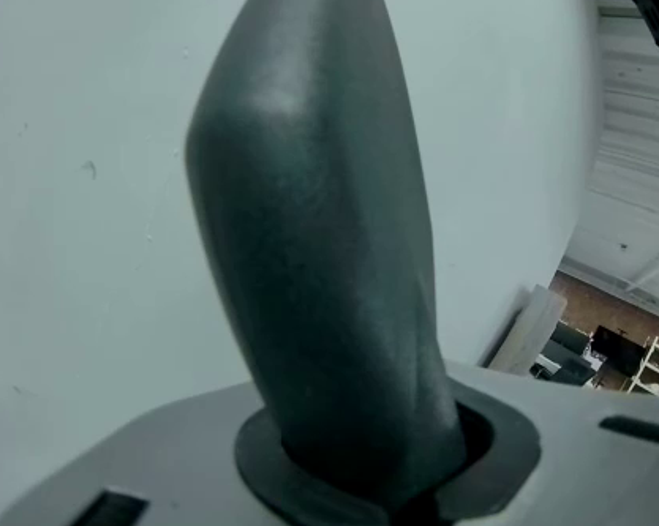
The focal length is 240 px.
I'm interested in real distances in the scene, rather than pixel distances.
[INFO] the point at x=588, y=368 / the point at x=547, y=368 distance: 564 mm
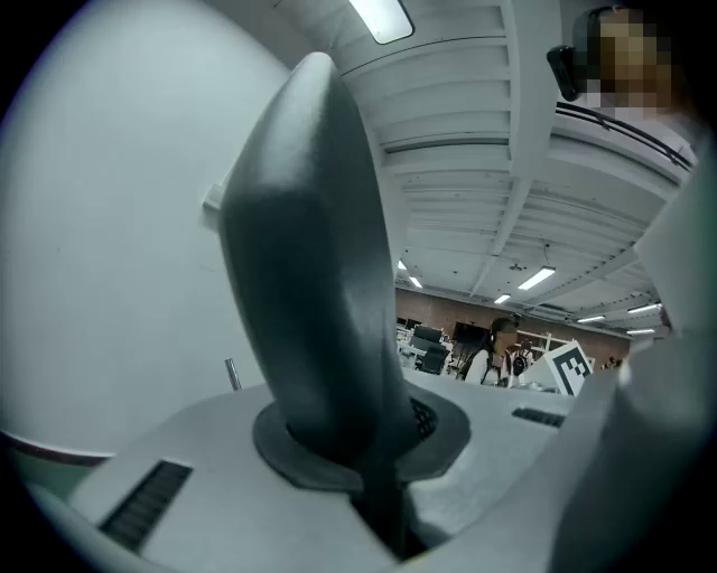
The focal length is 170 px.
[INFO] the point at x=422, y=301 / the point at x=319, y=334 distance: 6423 mm
